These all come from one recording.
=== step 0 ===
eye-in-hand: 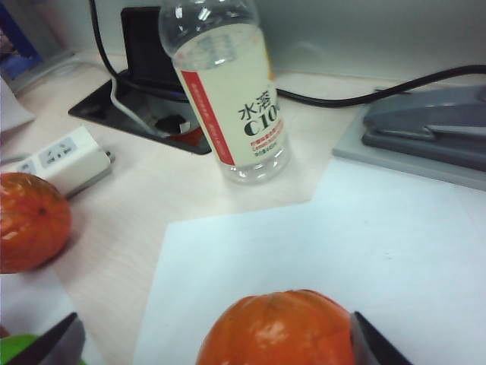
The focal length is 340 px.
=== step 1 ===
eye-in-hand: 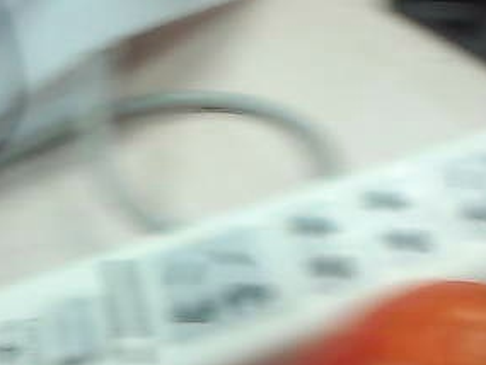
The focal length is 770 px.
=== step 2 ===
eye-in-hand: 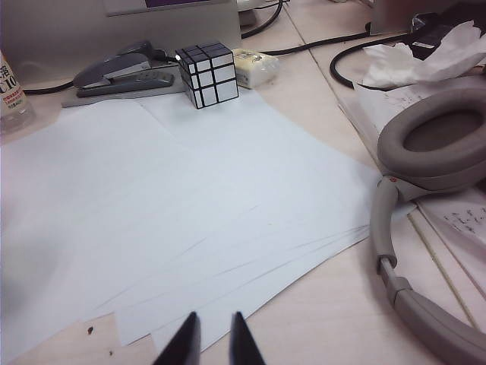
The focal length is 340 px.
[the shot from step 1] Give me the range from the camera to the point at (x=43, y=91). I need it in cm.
30.4 centimeters.
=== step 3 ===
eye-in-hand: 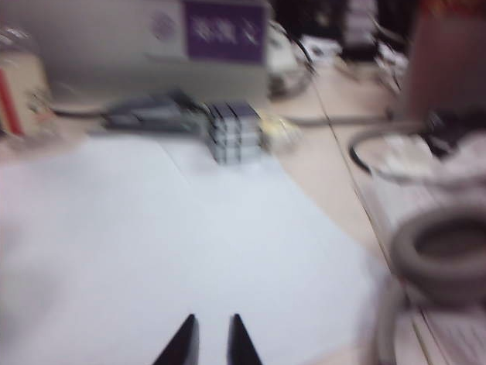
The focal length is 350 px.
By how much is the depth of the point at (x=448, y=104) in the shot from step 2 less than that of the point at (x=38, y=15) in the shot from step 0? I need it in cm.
35.4 centimeters.
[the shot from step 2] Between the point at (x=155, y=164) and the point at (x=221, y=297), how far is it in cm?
17.2 centimeters.
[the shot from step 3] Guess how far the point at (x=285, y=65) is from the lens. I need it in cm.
66.1 centimeters.
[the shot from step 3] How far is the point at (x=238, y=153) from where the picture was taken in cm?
45.3 centimeters.
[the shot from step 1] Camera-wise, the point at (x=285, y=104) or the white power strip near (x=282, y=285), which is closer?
The white power strip near (x=282, y=285).
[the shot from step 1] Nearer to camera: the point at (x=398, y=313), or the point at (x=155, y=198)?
The point at (x=398, y=313).
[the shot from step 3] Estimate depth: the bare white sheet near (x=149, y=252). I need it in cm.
31.3 centimeters.
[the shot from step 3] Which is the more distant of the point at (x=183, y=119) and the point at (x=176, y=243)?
The point at (x=183, y=119).
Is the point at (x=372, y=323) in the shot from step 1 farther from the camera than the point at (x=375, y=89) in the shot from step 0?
Nope.
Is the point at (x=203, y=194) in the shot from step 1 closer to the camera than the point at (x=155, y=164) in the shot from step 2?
Yep.
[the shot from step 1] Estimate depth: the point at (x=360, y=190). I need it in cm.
23.5 centimeters.
